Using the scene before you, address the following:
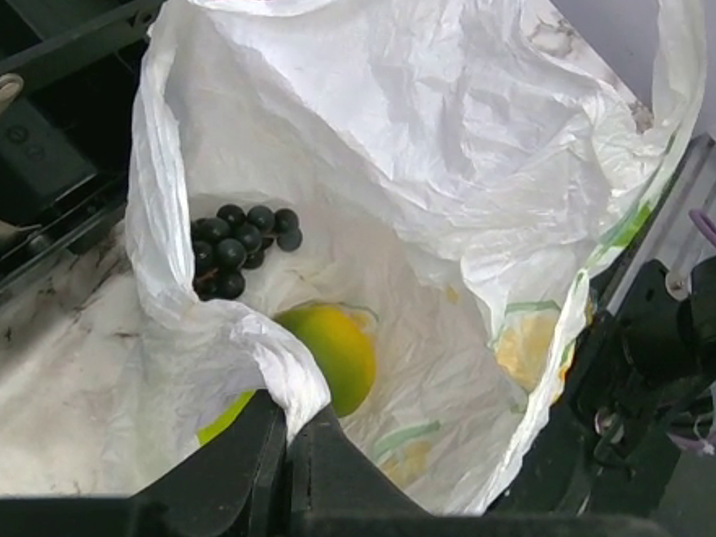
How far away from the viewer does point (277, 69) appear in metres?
0.24

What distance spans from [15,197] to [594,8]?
62.8 centimetres

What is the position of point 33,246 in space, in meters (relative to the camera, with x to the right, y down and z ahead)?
(-0.144, -0.010, 0.275)

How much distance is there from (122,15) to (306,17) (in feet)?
0.22

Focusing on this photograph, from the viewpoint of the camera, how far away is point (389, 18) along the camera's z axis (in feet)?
0.83

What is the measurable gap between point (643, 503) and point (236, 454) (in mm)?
523

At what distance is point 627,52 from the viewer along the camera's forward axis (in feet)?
2.38

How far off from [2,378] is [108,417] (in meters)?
0.06

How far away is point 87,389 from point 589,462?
0.39m

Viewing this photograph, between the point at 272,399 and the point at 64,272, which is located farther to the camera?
the point at 64,272

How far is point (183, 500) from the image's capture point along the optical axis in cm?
7.4

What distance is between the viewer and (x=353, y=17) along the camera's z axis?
0.822ft

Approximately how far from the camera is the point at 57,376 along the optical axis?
0.35m

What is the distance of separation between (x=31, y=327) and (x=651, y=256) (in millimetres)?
555

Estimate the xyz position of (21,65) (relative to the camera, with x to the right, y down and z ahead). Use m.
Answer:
(-0.109, -0.065, 0.203)

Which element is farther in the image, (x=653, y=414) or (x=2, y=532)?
(x=653, y=414)

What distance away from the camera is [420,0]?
255 millimetres

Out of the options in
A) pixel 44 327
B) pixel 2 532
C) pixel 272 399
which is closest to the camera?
pixel 2 532

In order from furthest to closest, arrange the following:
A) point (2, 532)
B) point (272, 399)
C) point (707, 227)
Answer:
point (707, 227) → point (272, 399) → point (2, 532)

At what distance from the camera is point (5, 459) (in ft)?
1.07

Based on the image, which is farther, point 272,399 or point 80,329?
point 80,329

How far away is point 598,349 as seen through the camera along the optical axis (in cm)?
55.6

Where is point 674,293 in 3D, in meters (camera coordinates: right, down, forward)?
(0.295, 0.024, 0.612)
